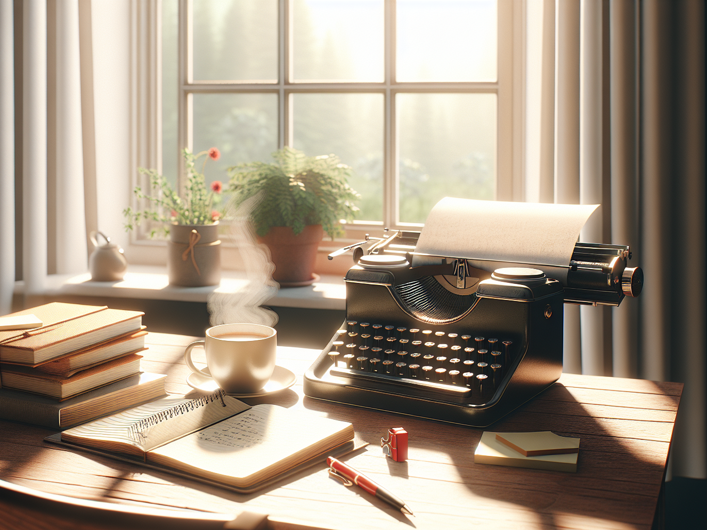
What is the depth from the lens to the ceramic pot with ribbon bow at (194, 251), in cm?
192.6
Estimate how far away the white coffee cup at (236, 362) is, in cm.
98.2
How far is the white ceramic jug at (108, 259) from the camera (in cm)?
200.8
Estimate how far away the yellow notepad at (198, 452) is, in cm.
80.5
